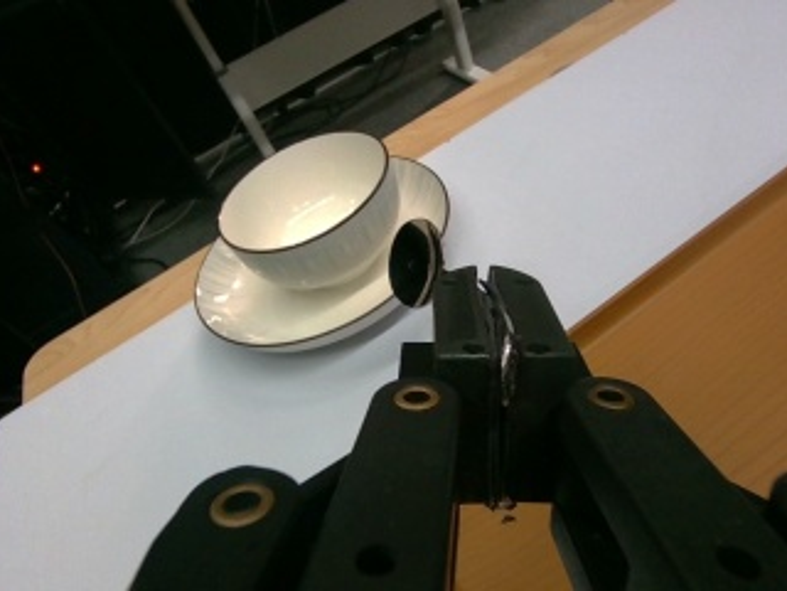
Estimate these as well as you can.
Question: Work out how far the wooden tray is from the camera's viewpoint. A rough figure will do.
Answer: 10 in

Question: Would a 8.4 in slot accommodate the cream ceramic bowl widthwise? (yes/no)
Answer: yes

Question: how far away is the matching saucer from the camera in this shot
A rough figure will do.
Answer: 14 in

